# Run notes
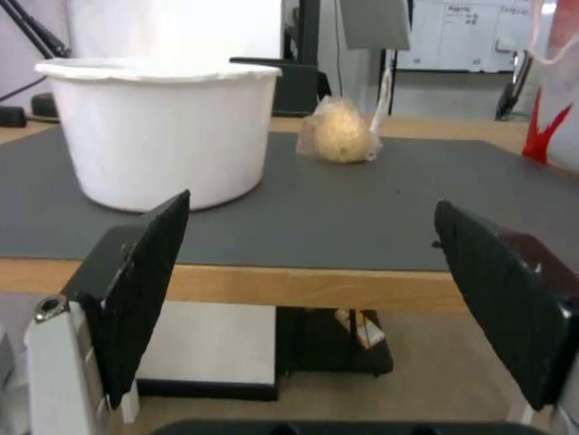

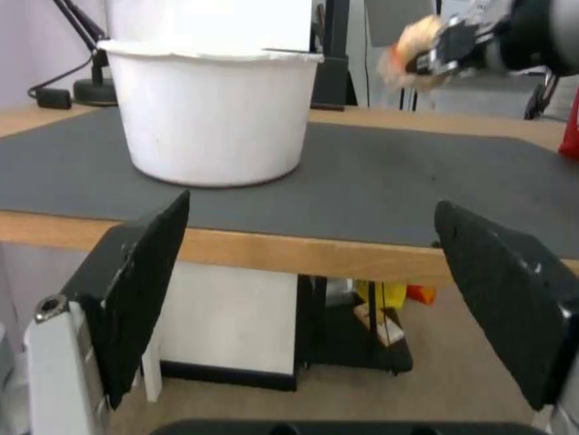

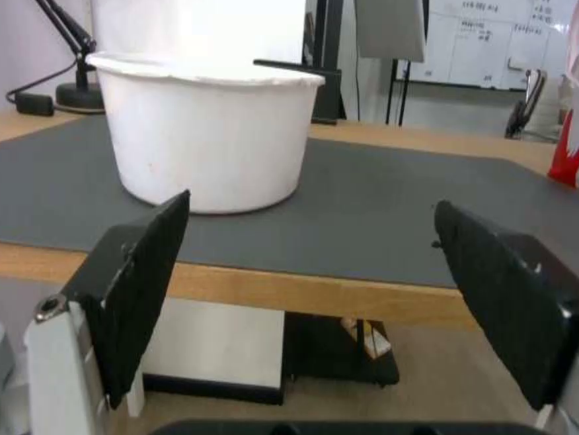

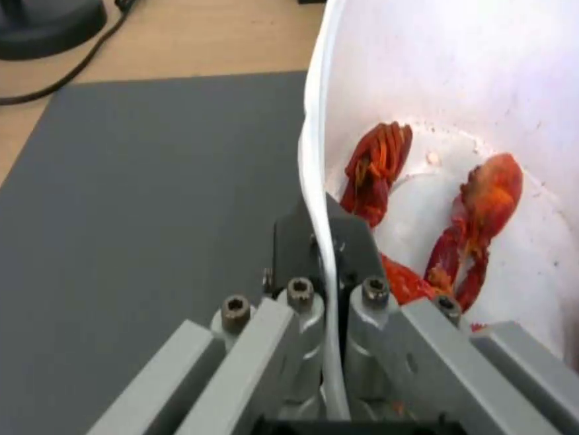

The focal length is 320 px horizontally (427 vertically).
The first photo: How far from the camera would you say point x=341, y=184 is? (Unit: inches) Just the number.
15.4
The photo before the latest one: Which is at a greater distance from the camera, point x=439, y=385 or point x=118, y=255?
point x=439, y=385
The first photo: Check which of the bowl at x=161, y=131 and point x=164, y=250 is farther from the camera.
bowl at x=161, y=131
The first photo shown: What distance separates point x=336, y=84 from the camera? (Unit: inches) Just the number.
111.1
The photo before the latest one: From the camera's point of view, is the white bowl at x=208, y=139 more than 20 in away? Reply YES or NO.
NO.
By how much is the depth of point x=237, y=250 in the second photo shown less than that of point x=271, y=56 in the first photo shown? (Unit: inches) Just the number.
22.1
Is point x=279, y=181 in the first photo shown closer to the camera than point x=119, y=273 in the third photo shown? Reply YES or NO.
NO.
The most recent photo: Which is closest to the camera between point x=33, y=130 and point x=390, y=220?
point x=390, y=220
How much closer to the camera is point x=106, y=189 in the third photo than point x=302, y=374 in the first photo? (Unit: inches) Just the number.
35.4
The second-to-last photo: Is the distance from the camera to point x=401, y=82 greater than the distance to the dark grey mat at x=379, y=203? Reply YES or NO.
YES.
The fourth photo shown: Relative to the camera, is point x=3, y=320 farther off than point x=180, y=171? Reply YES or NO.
NO.
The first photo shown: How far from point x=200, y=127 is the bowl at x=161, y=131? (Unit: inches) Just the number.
1.2
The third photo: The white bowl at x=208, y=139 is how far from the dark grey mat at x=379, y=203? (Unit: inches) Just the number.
8.1
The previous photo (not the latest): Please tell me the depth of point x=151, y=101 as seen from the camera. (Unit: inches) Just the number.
9.9
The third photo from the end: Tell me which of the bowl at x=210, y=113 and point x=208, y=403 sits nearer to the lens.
bowl at x=210, y=113
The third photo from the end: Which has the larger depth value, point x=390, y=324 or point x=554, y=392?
point x=390, y=324
